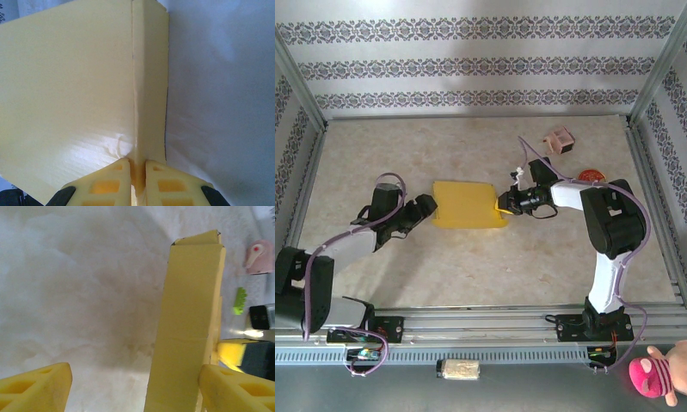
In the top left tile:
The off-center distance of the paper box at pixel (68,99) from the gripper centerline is 4.6 cm to the left.
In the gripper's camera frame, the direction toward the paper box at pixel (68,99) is up.
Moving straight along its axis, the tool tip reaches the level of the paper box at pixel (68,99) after 3.5 cm.
